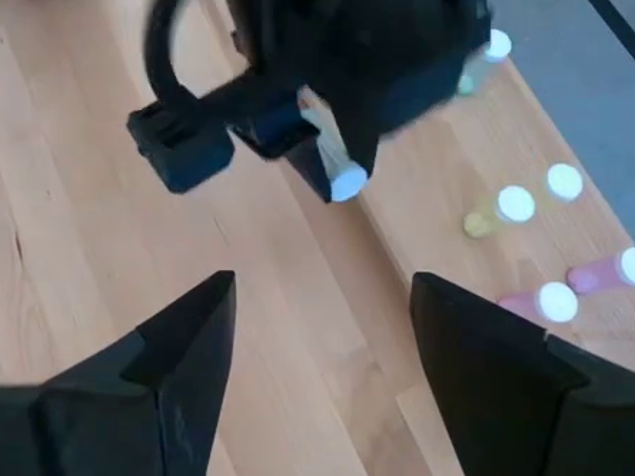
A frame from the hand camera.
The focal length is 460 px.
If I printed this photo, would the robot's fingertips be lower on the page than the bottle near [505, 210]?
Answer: Yes.
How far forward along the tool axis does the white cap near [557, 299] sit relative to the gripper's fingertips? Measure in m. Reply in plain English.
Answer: I'd say 0.169 meters.
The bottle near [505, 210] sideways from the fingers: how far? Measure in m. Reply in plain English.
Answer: Estimate: 0.147 meters to the right.
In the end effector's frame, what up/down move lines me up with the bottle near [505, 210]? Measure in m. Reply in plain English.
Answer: In the gripper frame, the vertical correction needed to align with the bottle near [505, 210] is 0.057 meters down.
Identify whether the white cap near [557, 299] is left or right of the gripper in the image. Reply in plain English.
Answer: Hmm, right.
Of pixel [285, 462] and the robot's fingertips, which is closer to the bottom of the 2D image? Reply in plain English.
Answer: Pixel [285, 462] is nearer the bottom of the 2D image than the robot's fingertips.
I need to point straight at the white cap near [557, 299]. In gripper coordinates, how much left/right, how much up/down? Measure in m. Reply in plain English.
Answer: Shift 0.174 meters to the right and 0.106 meters down.
